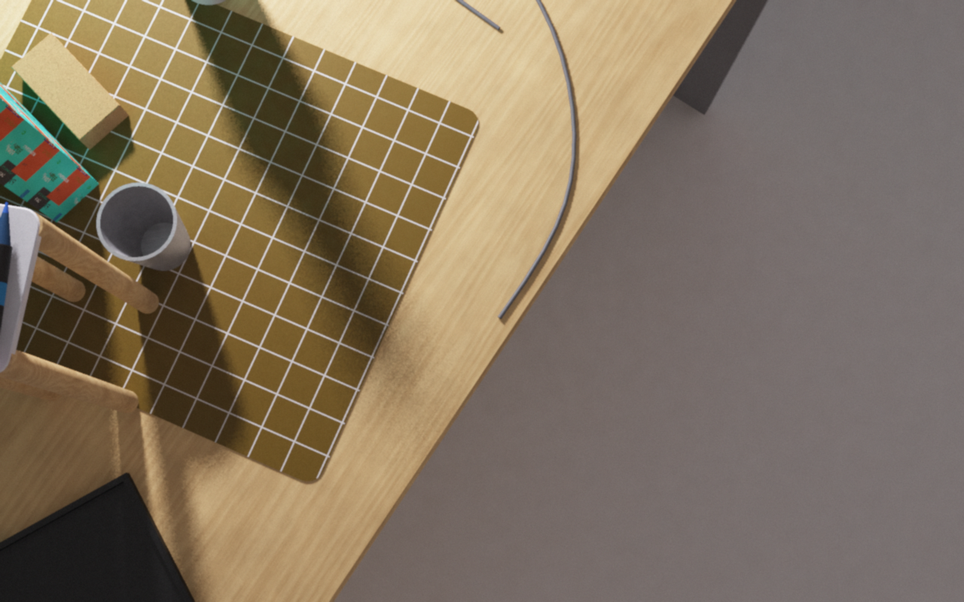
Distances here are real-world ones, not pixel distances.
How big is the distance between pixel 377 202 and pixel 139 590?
397 millimetres

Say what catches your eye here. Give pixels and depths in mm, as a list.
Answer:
- box [70,91]: 1117 mm

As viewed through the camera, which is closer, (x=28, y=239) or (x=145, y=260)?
(x=28, y=239)

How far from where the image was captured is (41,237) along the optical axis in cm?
82.4

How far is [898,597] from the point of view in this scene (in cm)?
189.7

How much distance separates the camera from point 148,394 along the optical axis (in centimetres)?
110.0

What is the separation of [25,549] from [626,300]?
3.667ft

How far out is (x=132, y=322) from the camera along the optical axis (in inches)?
43.74

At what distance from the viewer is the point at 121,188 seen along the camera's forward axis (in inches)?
40.81

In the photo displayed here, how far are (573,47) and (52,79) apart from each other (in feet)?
1.555

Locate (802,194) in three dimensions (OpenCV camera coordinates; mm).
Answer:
(516, -172, 2006)

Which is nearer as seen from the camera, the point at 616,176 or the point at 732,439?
the point at 616,176

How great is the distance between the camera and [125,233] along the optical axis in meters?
1.084

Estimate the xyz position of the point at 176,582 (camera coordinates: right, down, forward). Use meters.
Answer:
(-0.261, 0.241, 1.063)

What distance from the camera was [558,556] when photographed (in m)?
1.908

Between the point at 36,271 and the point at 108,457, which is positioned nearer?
the point at 36,271

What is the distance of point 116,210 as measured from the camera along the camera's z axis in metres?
1.055

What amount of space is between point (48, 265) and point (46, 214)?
0.298ft
